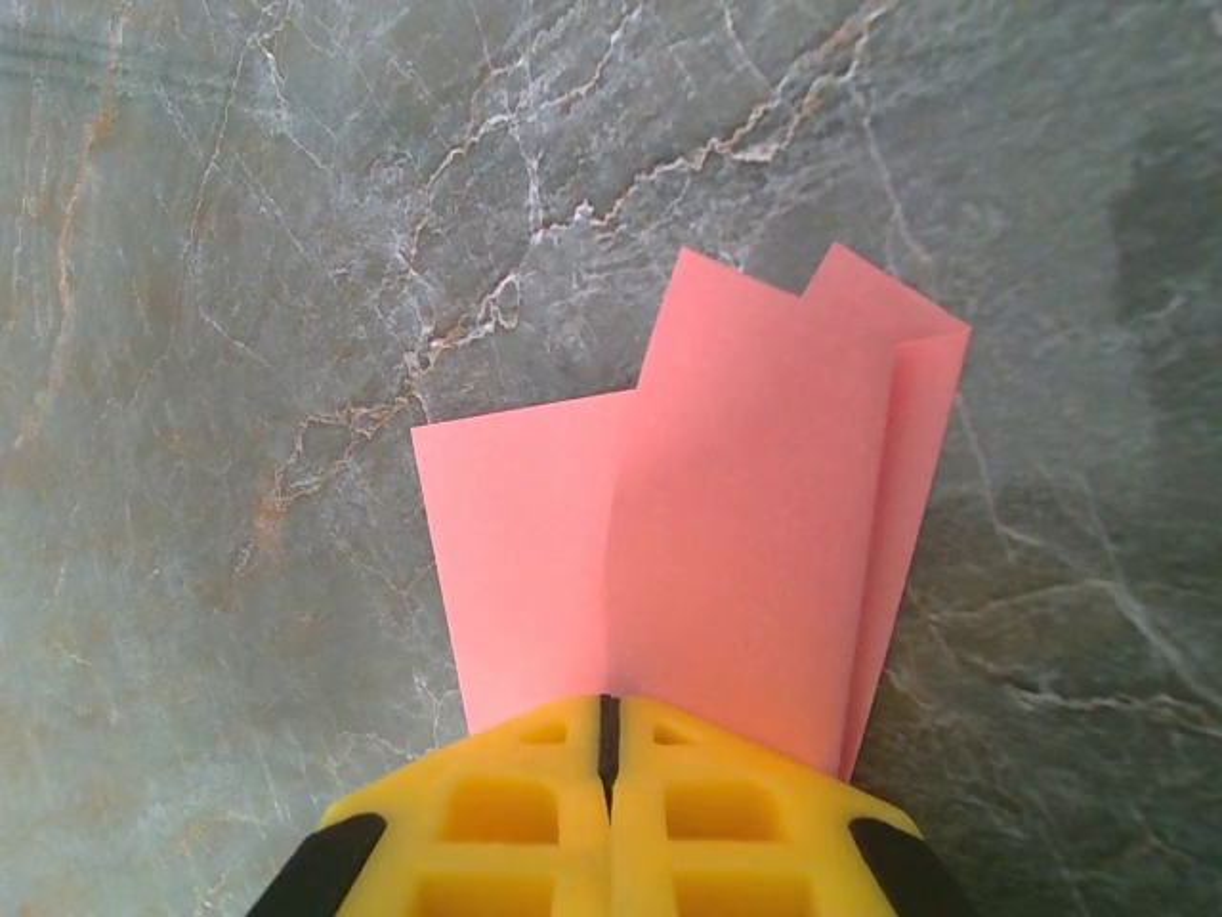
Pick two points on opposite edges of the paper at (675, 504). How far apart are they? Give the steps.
True size: about 5.1 cm
Opposite edges: (651, 695), (707, 258)
Size in pixels = sqrt((707 - 651)^2 + (695 - 258)^2) = 441 px
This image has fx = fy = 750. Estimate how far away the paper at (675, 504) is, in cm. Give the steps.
Distance from the camera = focal length * true size / size in pixels = 750 * 5.1 / 441 = 8.7 cm
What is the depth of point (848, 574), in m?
0.070
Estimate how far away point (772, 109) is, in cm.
6.8
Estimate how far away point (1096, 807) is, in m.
0.061
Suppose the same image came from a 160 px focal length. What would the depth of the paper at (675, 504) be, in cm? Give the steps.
Distance from the camera = focal length * true size / size in pixels = 160 * 5.1 / 441 = 1.9 cm
